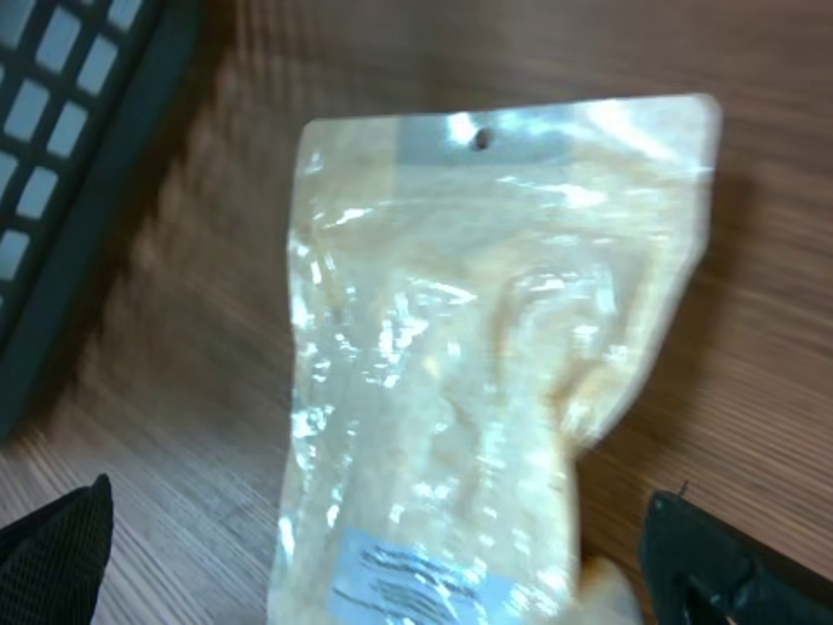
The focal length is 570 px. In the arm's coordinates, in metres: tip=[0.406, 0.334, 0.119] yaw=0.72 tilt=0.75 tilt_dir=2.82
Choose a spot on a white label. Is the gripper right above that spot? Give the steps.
White label: pixel (405, 589)
Going straight down, the gripper lands at: (499, 475)
Gap right in the picture ≈ -0.036 m
Gap up in the picture ≈ -0.041 m
Picture right, in the arm's axes = (cos(yaw), sin(yaw)) = (cos(0.72), sin(0.72)) = (0.752, 0.659)
Picture up, in the arm's axes = (-sin(yaw), cos(yaw)) = (-0.659, 0.752)
Move = gap right * picture right + gap up * picture up = -0.036 * (0.752, 0.659) + (-0.041) * (-0.659, 0.752) = (0.000, -0.055) m
Goal = tip + move = (0.406, 0.334) + (0.000, -0.055) = (0.406, 0.279) m
Distance to move = sqrt(0.000^2 + (-0.055)^2) = 0.055 m
Lined up (within 0.02 m)? 0.055 >= 0.02, so no
